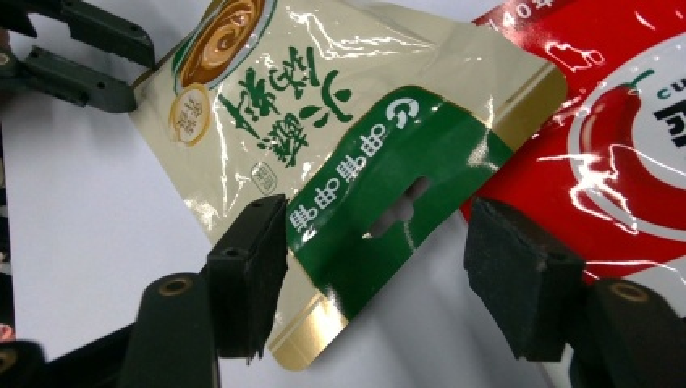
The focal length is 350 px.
Prompt: Compute the norm of the vector from the surface at (227, 265) to the surface at (495, 178).
Options: 44 millimetres | 187 millimetres | 90 millimetres
Response: 90 millimetres

Prompt: Compute the depth of the surface at (233, 265) in camera coordinates.
Options: 106 millimetres | 67 millimetres
Response: 67 millimetres

Prompt: What's the distance from my viewpoint to the surface at (227, 265)?
Options: 67 millimetres | 106 millimetres
Response: 67 millimetres

Prompt: Find the distance between the surface at (614, 26) and the camera.
Options: 228 millimetres | 63 millimetres | 120 millimetres | 33 millimetres
Response: 120 millimetres

Prompt: Tell me which of the surface at (287, 154) and the surface at (314, 274) is more distant from the lens.
Options: the surface at (314, 274) | the surface at (287, 154)
Response: the surface at (287, 154)

Prompt: How far would I have to move to get from the surface at (238, 275) to the surface at (287, 154) in a straight line?
Options: 51 millimetres | 82 millimetres
Response: 82 millimetres

Prompt: What depth does the camera see the surface at (495, 178) at?
Options: 236 millimetres | 475 millimetres | 58 millimetres | 117 millimetres
Response: 117 millimetres

Prompt: Compute the norm of the vector from the surface at (233, 265) to the surface at (314, 274).
Options: 54 millimetres | 33 millimetres | 88 millimetres
Response: 54 millimetres

